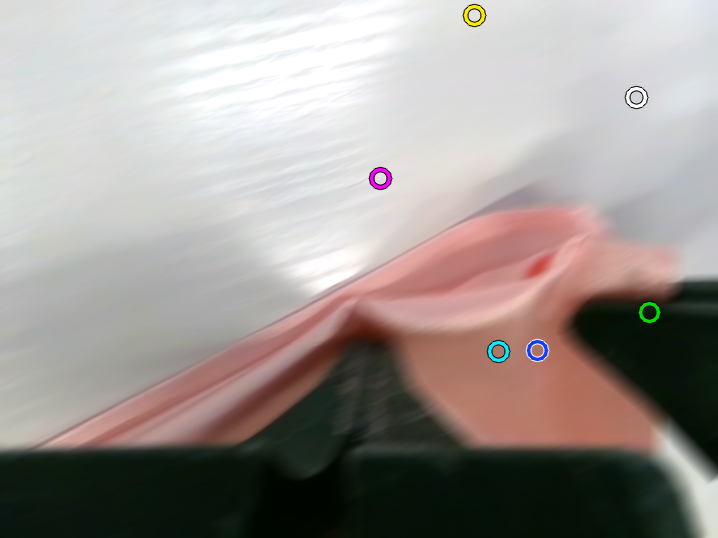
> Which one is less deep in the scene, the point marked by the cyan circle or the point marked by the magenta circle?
point marked by the magenta circle
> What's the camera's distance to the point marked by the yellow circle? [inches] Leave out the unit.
5.5
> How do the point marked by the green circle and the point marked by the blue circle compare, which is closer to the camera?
point marked by the green circle
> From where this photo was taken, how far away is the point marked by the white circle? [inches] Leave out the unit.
6.9
